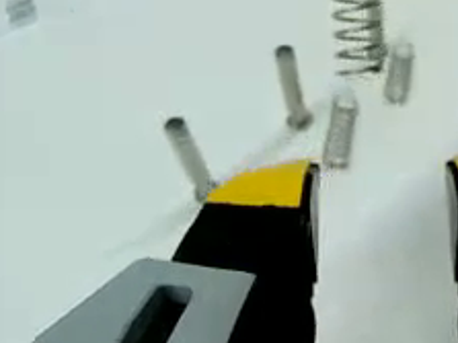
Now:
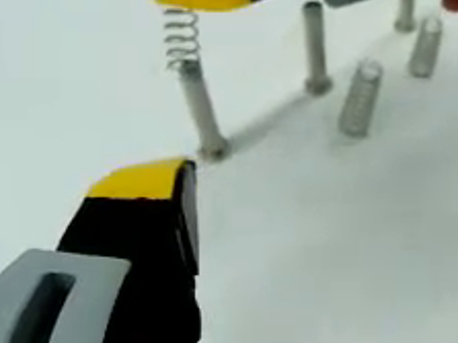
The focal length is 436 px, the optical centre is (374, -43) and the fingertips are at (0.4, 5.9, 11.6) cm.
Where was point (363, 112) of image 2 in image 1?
[344, 142]
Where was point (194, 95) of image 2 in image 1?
[182, 147]
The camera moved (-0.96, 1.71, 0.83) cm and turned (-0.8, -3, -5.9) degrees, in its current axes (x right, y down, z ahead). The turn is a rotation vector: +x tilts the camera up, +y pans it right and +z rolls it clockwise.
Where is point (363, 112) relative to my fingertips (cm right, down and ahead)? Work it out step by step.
Match in image 1: (344, 142)
Lens distortion: too large to triangulate
Depth: about 23.3 cm
Right of the camera: about -0.6 cm
Down from the camera: about 8.7 cm
From the fingertips = (right, down, depth) - fingertips = (-0.6, 8.7, 23.3) - (0.4, 5.9, 11.6) = (-1.0, 2.8, 11.7) cm
Would closing now pinch that exact spot? no
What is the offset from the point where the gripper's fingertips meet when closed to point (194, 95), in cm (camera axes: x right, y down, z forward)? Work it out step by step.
Match in image 1: (182, 147)
Lens distortion: too large to triangulate
Depth: about 18.2 cm
Right of the camera: about -8.3 cm
Down from the camera: about 6.4 cm
From the fingertips = (right, down, depth) - fingertips = (-8.3, 6.4, 18.2) - (0.4, 5.9, 11.6) = (-8.7, 0.5, 6.6) cm
Would closing now pinch that exact spot? no
